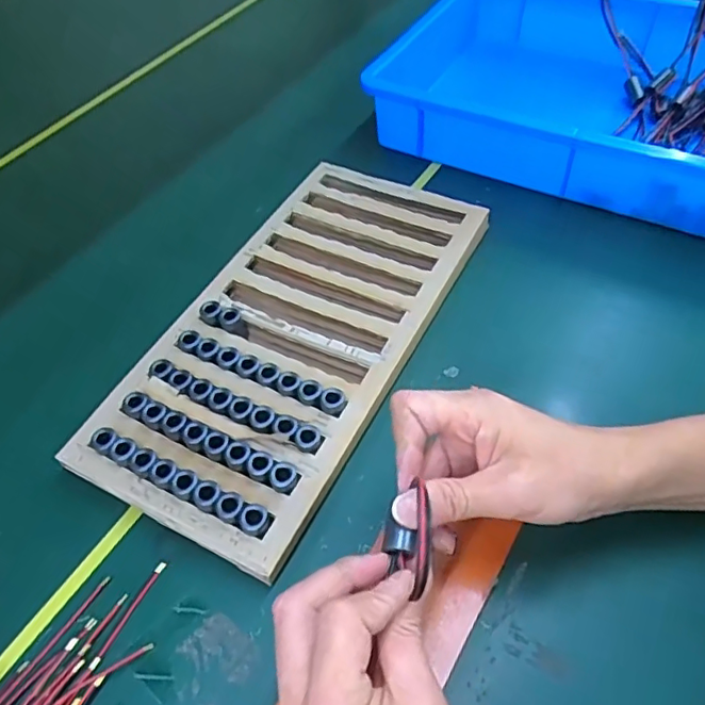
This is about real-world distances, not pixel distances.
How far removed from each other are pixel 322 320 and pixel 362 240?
8.9 centimetres

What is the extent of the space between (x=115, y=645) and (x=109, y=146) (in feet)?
1.93

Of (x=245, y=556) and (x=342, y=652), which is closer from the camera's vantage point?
(x=342, y=652)

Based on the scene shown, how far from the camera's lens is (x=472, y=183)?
58.4 centimetres

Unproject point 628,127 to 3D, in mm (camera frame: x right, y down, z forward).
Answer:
(282, -230, 607)

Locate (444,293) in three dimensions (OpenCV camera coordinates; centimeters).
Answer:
(7.3, -4.7, 46.9)

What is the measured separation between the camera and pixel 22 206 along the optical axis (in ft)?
2.05

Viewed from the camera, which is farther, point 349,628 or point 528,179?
point 528,179

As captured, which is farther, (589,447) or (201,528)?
(201,528)

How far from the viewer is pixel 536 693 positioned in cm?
32.4

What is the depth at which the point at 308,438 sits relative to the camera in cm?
39.1

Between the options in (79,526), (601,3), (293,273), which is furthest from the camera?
(601,3)

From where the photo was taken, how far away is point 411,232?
1.684ft

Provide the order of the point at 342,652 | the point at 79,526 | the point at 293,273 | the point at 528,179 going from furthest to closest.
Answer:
1. the point at 528,179
2. the point at 293,273
3. the point at 79,526
4. the point at 342,652

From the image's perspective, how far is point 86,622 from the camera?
356mm

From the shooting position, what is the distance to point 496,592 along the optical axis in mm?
353

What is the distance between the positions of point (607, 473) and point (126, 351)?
1.104ft

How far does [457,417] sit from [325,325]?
18.1cm

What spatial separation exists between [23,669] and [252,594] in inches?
5.27

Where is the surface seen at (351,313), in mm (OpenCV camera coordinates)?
(0, -30, 461)

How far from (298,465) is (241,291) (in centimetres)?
17.2

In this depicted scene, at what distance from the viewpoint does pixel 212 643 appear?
0.35 meters

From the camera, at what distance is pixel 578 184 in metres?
0.53
